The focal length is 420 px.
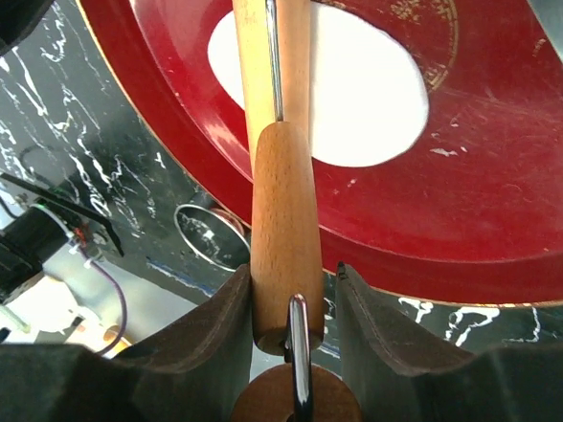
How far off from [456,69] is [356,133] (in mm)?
59

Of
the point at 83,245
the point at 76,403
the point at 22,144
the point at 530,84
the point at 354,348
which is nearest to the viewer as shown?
the point at 76,403

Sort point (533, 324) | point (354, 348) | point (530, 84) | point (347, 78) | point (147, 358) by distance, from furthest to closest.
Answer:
point (533, 324) → point (347, 78) → point (530, 84) → point (354, 348) → point (147, 358)

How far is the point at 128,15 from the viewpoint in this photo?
23.6 cm

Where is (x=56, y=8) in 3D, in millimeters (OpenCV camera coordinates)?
(-144, -130, 273)

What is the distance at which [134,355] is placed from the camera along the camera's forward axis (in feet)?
0.230

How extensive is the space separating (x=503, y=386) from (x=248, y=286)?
0.092m

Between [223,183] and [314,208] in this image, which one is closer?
[314,208]

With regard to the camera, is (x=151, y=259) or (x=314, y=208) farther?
(x=151, y=259)

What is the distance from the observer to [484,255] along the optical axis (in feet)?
0.744

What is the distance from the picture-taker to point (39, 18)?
0.191m

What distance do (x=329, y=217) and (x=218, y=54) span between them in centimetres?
12.0

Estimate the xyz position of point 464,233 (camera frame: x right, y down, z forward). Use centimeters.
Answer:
(10.1, 1.2, 22.4)

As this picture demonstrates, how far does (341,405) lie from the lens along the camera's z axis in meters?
0.091

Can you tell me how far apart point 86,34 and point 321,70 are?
173 millimetres

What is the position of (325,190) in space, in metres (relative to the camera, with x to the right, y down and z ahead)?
(0.027, -0.013, 0.259)

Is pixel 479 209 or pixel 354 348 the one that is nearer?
pixel 354 348

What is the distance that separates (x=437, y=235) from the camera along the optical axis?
0.775 feet

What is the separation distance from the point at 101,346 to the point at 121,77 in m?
0.814

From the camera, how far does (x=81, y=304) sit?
924 mm

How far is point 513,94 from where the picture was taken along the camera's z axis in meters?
0.160

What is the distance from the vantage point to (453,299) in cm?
23.1

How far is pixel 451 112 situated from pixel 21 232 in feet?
1.664
